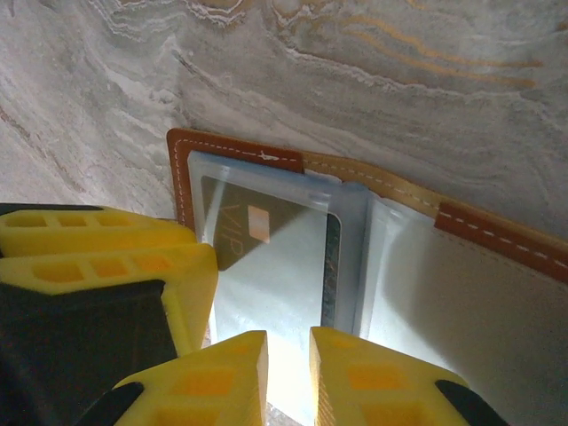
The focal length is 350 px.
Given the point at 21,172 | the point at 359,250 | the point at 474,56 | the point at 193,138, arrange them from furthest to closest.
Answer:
the point at 21,172
the point at 193,138
the point at 359,250
the point at 474,56

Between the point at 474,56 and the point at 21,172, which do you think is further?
the point at 21,172

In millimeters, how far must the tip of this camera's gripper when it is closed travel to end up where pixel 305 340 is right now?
18

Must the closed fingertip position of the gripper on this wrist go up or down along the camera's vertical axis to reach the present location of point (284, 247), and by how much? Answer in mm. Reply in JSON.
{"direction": "up", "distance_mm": 26}

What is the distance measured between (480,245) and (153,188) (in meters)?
0.129

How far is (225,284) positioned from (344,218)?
59 mm

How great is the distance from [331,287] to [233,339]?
3.0 cm

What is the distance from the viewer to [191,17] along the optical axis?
108mm

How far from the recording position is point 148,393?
61 mm

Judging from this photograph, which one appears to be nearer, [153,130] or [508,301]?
[508,301]

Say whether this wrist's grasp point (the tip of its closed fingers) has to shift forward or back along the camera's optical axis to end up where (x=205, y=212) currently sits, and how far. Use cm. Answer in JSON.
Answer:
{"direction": "forward", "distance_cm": 3.0}

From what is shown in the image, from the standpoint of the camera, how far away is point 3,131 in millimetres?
226

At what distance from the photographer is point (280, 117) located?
104mm

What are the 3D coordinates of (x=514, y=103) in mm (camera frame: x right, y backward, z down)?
(47, -71, -23)

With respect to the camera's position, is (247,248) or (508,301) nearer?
(508,301)

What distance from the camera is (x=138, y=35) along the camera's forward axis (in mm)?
123

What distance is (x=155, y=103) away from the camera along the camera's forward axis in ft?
0.433

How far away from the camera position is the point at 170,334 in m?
0.094

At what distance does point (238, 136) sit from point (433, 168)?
6.2 centimetres

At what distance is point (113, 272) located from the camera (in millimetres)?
95

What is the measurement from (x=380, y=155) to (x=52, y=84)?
0.167 metres

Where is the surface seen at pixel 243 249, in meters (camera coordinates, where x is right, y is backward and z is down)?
(-0.014, -0.114, 0.012)

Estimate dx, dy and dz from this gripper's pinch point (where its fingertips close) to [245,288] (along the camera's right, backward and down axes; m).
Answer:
(-0.015, -0.027, -0.009)

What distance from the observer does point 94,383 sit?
82mm

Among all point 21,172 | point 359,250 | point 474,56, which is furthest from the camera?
point 21,172

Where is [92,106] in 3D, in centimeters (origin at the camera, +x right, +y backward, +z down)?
(-8.8, -15.7, -4.9)

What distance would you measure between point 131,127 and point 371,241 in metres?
0.112
